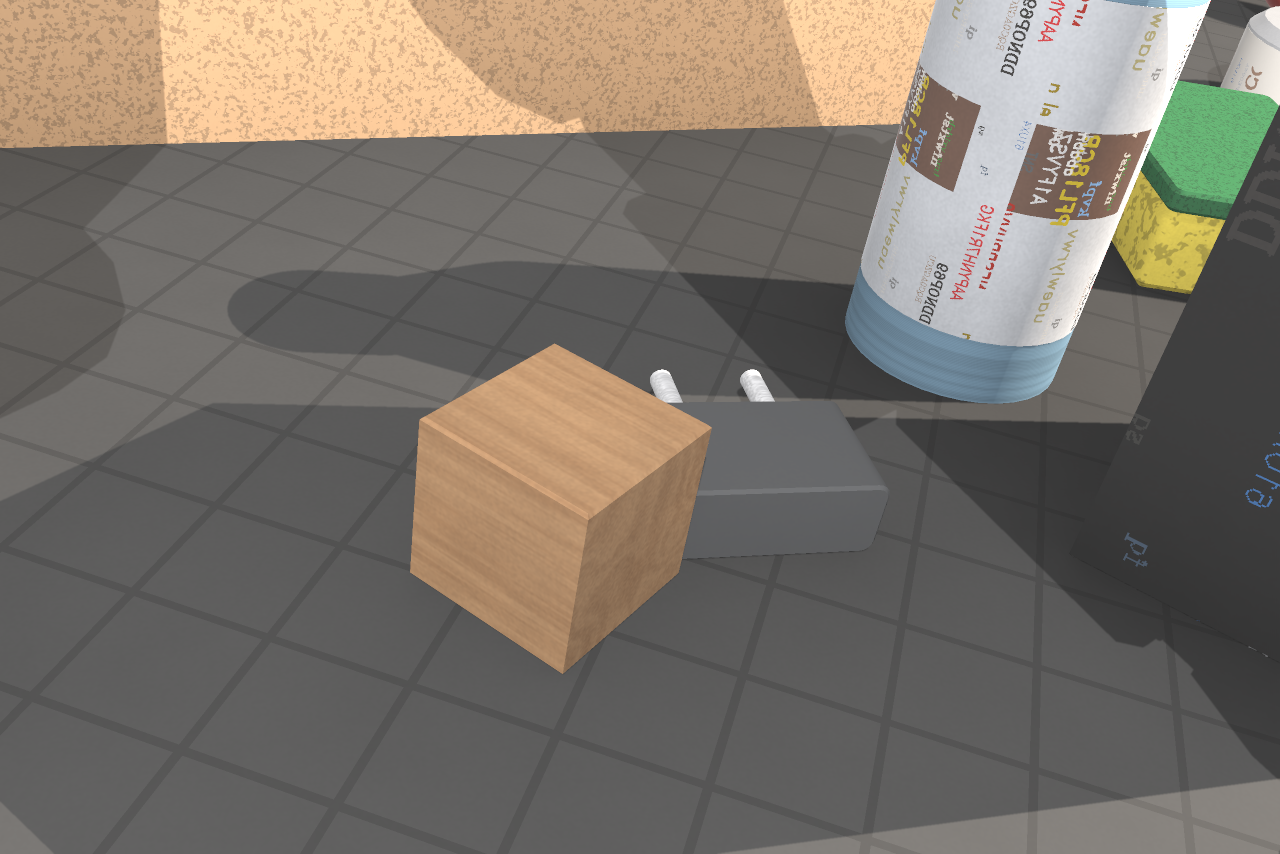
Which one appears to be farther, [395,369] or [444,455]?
[395,369]

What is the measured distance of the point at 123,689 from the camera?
0.17m

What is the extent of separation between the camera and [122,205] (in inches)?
11.20

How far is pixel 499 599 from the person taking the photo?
189 millimetres

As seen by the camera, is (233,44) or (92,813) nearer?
(92,813)

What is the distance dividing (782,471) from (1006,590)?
0.05 meters

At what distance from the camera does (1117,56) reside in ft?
0.74

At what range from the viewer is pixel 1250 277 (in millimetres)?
192

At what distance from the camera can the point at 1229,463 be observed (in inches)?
8.12

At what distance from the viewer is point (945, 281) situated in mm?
258

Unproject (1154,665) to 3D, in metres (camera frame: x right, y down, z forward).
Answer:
(0.087, 0.041, 0.211)

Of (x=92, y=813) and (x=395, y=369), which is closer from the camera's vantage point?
(x=92, y=813)

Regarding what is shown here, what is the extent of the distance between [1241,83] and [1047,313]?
0.26 meters

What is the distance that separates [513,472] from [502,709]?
3.5cm

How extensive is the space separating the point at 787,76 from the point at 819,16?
20 mm

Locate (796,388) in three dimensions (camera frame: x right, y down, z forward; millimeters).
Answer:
(33, -8, 265)

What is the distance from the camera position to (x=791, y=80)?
1.243 feet

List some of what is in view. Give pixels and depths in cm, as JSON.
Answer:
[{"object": "plug", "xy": [778, 477], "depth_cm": 21.2}]
